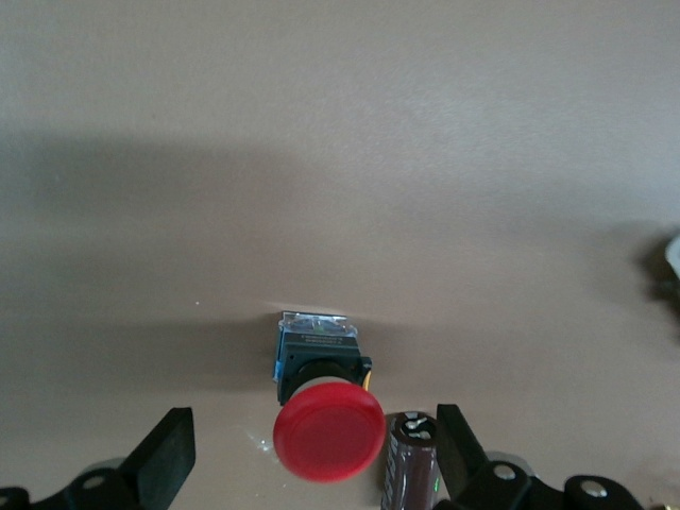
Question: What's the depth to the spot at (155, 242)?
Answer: Looks like 7.3 inches.

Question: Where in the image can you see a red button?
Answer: (328, 429)

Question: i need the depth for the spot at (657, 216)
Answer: The camera is 8.8 inches from the spot at (657, 216).

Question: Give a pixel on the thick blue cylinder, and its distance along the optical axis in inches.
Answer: No thick blue cylinder in view, so I can't say.

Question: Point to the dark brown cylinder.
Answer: (409, 464)

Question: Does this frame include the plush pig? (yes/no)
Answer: no

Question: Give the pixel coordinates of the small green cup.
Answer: I can't see the small green cup here.

